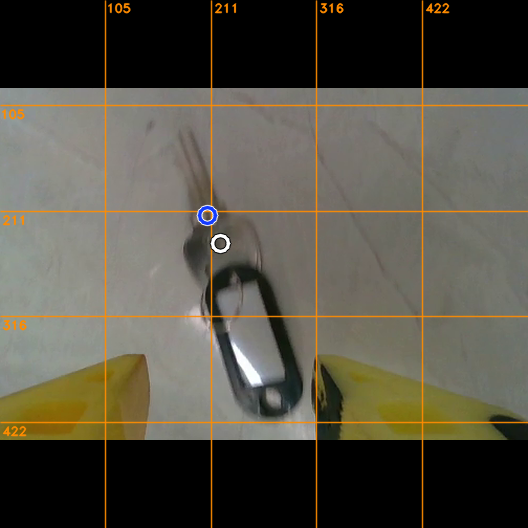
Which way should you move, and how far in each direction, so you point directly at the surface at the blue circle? 0.7 cm to the left / 1.6 cm up
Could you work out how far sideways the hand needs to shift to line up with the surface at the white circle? 0.3 cm to the left
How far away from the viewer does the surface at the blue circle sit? 13.3 cm
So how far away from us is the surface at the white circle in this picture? 13.1 cm
